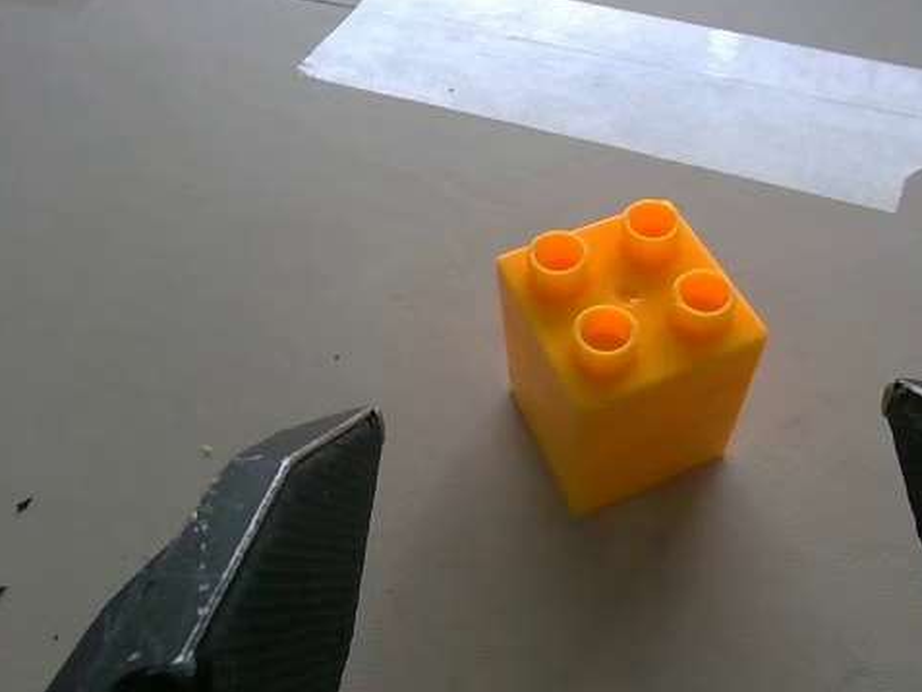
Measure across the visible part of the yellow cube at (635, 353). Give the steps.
Real size ≈ 5.0 cm
Edges: (581, 228), (686, 469)
Size in the image = √((686 − 581)² + (469 − 228)²) = 263 px
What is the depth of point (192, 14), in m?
0.248
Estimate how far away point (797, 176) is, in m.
0.204
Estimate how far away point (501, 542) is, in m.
0.140
